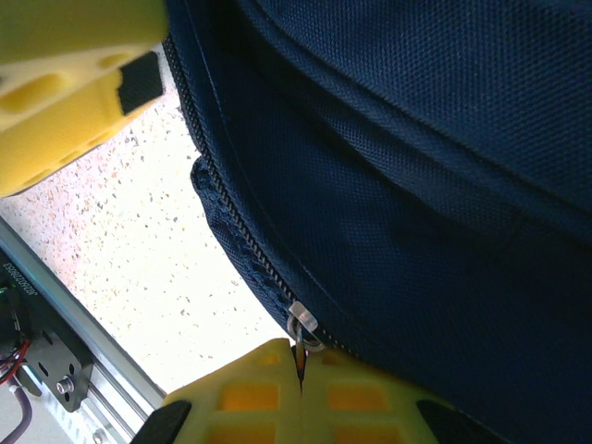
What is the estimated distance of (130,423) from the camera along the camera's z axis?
0.265 meters

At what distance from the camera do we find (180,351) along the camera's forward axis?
214 mm

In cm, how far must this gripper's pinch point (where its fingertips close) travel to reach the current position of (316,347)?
1.1

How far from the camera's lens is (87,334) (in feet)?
0.880

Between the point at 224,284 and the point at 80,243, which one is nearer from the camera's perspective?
the point at 224,284

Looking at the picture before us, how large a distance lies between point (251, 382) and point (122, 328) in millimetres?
206

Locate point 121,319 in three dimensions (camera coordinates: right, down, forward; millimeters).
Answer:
(-117, 63, 240)

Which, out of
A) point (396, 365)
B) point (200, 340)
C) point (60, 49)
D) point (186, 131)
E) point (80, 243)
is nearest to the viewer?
point (60, 49)

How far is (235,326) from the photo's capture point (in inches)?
7.27

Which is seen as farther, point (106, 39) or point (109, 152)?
point (109, 152)

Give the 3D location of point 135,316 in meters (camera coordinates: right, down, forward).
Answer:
(-0.103, 0.058, 0.230)

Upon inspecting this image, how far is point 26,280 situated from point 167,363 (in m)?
0.163

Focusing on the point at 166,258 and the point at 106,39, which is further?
the point at 166,258

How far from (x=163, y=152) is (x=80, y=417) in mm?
268

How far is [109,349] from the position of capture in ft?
0.849

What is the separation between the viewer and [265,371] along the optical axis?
74mm

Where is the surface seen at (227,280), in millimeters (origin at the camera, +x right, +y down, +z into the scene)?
(-35, 27, 180)

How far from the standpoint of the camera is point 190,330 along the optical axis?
0.205 m

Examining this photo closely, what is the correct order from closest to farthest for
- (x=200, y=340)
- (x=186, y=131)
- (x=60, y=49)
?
1. (x=60, y=49)
2. (x=186, y=131)
3. (x=200, y=340)

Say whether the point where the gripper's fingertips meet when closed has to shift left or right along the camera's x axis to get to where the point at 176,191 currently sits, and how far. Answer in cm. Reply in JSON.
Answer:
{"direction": "left", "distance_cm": 6.3}

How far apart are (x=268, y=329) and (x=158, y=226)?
0.274 ft

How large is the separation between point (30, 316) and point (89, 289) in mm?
84

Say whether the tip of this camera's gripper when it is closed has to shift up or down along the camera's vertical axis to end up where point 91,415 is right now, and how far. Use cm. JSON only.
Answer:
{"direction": "down", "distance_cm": 12.4}

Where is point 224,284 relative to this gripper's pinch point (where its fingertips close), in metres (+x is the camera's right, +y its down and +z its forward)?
(-0.038, -0.005, 0.089)

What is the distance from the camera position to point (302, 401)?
0.206 feet

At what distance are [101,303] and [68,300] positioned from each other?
4.7 cm

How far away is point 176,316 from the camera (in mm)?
209
